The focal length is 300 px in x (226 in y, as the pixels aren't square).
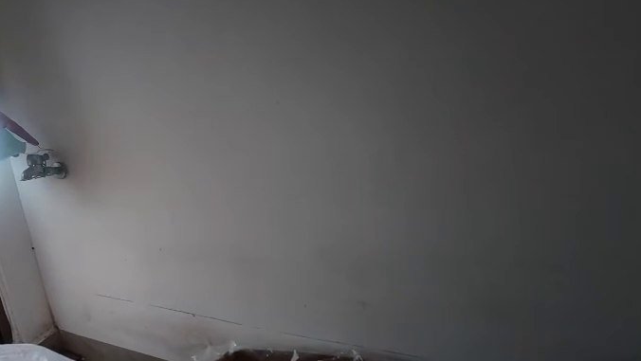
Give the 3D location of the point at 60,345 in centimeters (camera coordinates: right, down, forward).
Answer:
(-66.1, 63.7, 58.0)

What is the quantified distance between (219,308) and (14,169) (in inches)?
24.63

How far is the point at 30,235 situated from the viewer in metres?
0.518

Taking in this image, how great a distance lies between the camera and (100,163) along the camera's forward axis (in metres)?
0.510

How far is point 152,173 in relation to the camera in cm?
53.3

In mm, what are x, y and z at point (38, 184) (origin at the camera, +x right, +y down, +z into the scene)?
(-577, -11, 492)

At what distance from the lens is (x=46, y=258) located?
20.89 inches

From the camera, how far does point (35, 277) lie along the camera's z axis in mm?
520

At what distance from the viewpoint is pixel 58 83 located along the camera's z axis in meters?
0.489

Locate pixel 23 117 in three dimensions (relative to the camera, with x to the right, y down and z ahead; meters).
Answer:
(-0.566, -0.203, 0.463)

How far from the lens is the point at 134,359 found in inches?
22.85

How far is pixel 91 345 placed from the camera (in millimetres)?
574

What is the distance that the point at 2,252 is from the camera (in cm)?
44.3
